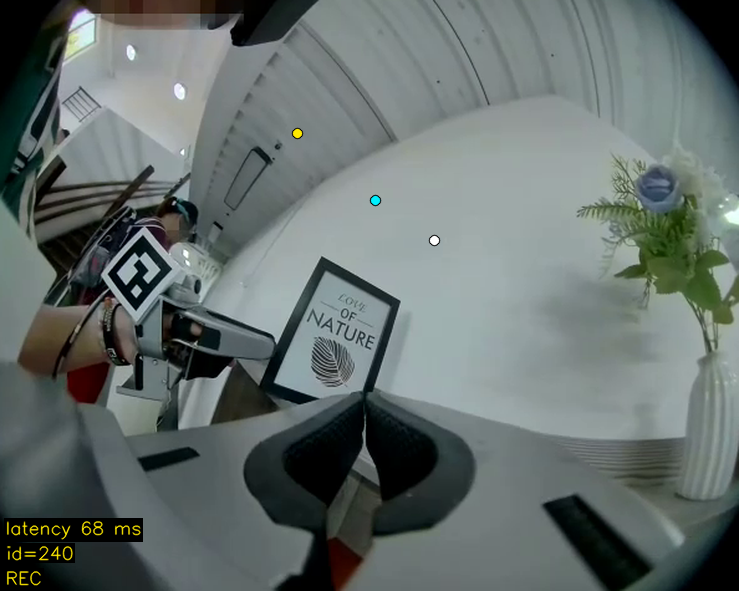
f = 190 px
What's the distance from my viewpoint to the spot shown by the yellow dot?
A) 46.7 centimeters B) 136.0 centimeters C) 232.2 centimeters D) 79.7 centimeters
B) 136.0 centimeters
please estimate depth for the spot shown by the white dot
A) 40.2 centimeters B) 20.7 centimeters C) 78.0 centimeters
A) 40.2 centimeters
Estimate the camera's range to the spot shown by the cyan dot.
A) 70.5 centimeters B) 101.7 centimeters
A) 70.5 centimeters
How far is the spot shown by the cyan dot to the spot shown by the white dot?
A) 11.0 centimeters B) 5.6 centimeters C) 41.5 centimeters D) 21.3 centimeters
C) 41.5 centimeters
